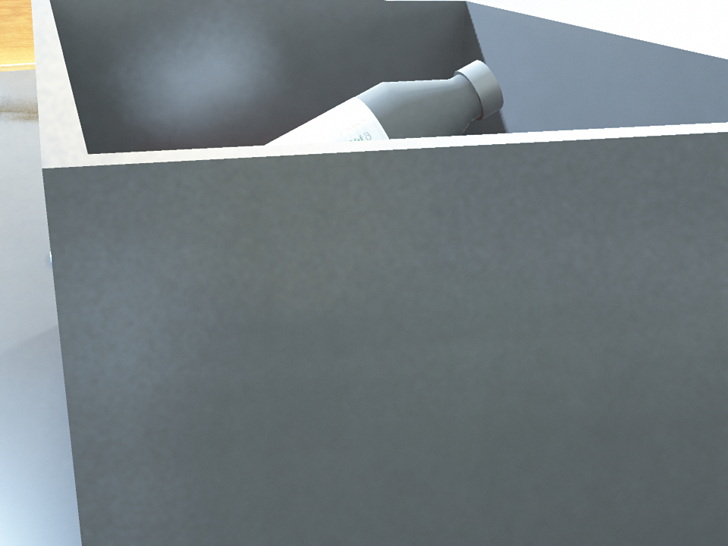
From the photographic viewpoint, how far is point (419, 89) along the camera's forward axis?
46.3 centimetres

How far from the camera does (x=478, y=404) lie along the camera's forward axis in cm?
25.7

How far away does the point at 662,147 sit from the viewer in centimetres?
24.5

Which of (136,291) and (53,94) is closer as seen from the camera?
(136,291)

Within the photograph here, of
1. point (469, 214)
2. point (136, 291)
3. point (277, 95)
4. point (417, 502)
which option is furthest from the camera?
point (277, 95)

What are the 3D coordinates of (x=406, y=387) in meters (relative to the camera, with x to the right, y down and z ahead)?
(0.012, 0.032, 0.246)

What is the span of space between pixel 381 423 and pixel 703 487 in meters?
0.130

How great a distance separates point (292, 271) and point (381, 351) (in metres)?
0.036

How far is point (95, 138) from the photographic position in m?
0.573

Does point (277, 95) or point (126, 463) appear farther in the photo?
point (277, 95)

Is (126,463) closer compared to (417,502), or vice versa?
(126,463)

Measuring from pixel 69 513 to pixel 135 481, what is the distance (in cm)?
22.4

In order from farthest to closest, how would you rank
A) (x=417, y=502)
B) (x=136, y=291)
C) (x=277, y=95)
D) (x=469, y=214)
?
(x=277, y=95) > (x=417, y=502) > (x=469, y=214) > (x=136, y=291)

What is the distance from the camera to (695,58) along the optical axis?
410 mm

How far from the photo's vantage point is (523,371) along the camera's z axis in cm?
25.8

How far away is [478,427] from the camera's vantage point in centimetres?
26.1

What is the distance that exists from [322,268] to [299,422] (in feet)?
0.147

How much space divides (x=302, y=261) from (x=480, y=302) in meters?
0.054

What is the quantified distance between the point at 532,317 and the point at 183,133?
393mm

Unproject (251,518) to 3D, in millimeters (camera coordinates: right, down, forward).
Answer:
(-31, 68, 245)

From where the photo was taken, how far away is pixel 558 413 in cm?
26.9

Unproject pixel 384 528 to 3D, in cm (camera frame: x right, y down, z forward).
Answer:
(0.6, 7.6, 26.3)

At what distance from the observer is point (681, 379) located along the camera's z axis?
28.2 cm
